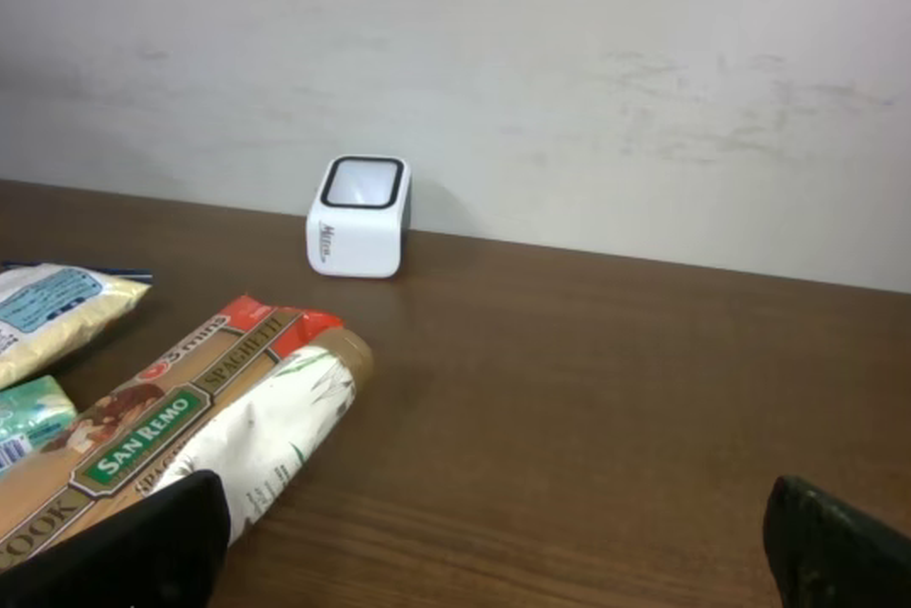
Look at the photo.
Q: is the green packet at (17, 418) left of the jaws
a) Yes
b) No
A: a)
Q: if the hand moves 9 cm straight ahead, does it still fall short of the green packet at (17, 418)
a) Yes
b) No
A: a)
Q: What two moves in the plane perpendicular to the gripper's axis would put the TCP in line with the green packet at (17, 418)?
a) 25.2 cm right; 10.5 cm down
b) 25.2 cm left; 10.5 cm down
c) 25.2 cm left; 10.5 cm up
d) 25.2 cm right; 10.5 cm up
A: b)
